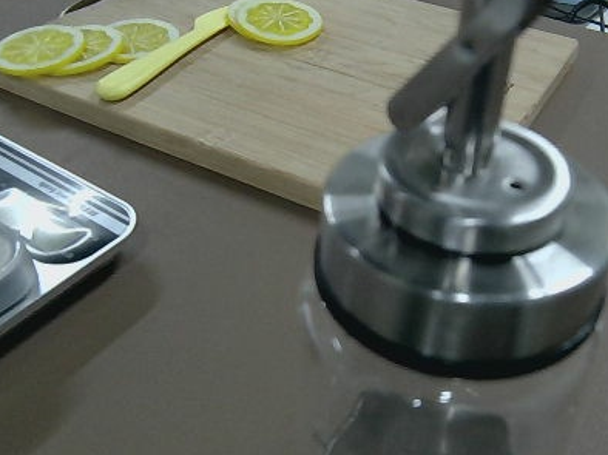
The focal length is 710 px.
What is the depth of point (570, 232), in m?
0.115
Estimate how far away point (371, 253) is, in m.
0.111
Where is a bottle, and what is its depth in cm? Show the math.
Position in the image: (469, 242)
Edges: (319, 236), (603, 301)
Size in pixels = √((603 - 319)² + (301 - 236)²) = 291 px
Physical size ≈ 4.8 cm
Depth = focal length × physical size / size in pixels = 710 × 4.8 / 291 = 11.7 cm
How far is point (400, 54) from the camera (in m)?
0.475
